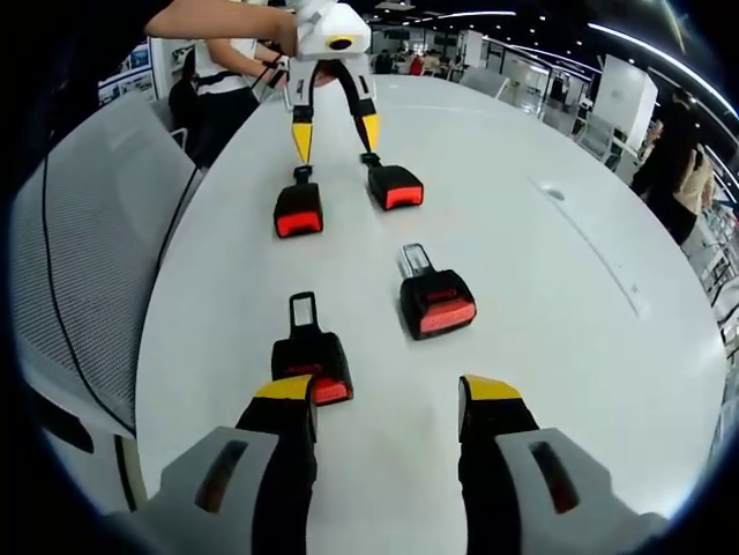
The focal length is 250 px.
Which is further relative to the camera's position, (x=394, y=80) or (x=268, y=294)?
(x=394, y=80)

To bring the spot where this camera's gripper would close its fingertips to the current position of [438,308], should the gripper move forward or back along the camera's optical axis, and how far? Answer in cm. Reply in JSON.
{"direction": "forward", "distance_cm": 3.8}

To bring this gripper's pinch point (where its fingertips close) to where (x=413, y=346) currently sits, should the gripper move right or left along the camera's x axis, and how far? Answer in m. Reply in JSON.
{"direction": "right", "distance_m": 0.023}

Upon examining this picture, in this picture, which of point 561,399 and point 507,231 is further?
point 507,231

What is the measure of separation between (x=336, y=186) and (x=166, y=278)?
24.8cm

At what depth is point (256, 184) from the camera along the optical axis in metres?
0.321

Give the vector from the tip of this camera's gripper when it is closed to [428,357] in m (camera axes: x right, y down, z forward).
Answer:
(0.034, -0.002, 0.045)

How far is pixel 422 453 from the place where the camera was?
0.127 metres

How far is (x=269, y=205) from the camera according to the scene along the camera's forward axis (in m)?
0.284

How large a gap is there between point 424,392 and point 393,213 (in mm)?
193

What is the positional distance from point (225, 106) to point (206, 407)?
132.0 centimetres

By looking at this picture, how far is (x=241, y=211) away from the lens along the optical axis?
279 mm

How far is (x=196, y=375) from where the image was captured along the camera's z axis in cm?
14.7

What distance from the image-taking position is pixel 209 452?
0.043 m

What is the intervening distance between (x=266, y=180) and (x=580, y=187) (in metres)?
0.626

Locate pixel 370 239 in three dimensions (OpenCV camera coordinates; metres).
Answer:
(-0.008, -0.037, 0.245)

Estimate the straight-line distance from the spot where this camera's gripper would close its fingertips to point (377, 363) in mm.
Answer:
42

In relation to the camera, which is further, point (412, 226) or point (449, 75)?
point (449, 75)

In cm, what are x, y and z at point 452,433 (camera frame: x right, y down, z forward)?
(5.0, 10.6, 13.6)

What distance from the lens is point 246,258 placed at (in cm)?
22.7

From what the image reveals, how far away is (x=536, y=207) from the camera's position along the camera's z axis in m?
0.301

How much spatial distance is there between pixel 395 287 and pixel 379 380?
8.2cm

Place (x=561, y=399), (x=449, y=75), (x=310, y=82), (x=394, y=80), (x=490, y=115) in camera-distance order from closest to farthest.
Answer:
(x=561, y=399)
(x=310, y=82)
(x=490, y=115)
(x=394, y=80)
(x=449, y=75)

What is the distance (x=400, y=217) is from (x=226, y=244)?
201 millimetres

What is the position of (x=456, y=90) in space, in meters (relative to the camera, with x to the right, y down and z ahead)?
(0.383, -0.904, 0.895)

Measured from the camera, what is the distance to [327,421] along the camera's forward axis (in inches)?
5.50

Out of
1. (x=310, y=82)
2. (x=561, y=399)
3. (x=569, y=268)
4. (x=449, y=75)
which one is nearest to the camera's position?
(x=561, y=399)
